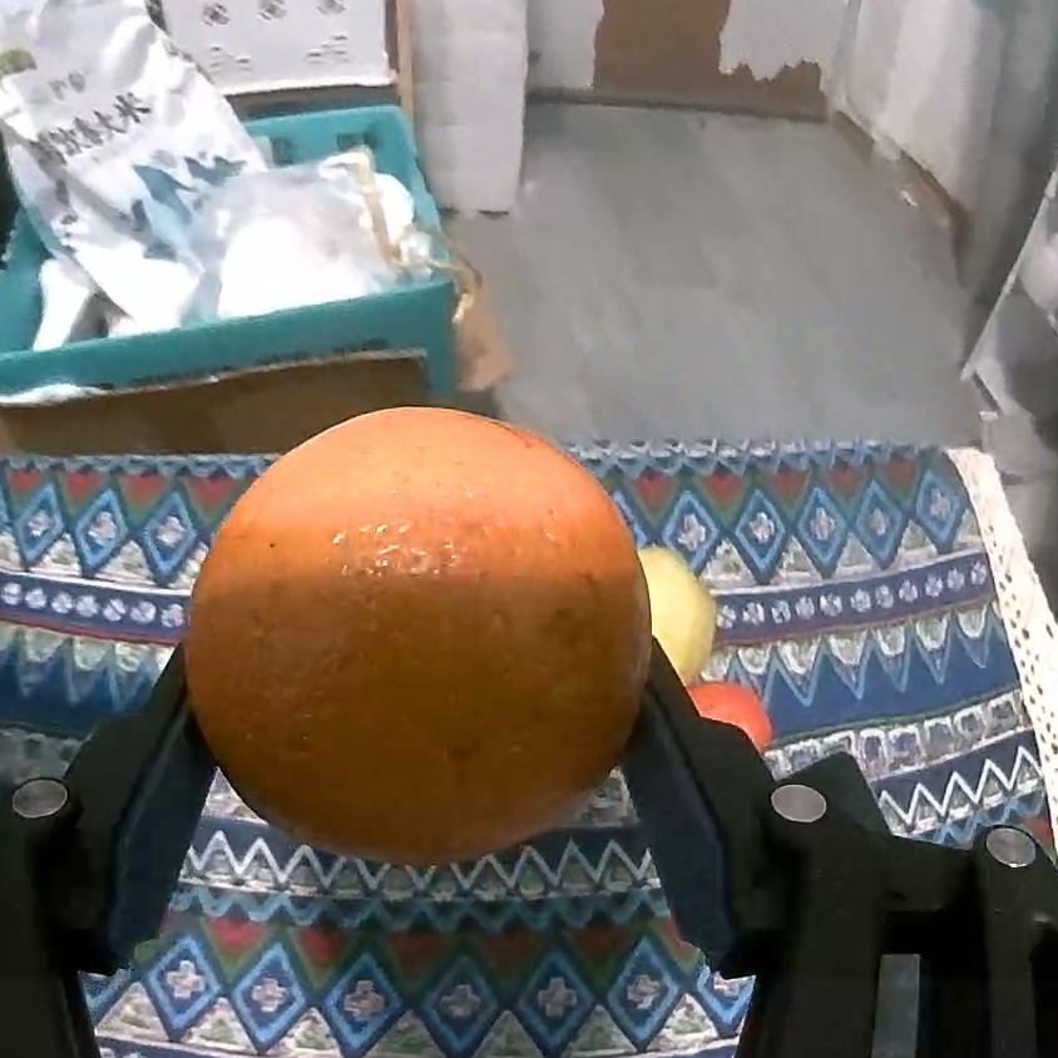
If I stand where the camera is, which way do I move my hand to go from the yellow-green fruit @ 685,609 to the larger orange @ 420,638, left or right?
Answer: left
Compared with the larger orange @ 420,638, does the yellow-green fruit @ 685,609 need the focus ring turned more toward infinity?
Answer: yes
